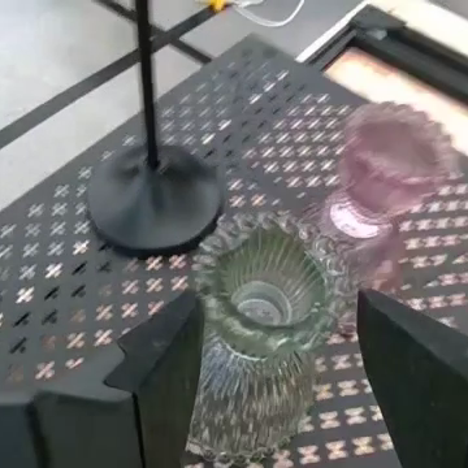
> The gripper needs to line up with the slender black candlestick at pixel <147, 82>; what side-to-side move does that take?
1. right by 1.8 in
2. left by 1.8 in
2. left by 1.8 in
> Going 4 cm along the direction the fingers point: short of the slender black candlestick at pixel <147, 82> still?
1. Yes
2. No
1. Yes
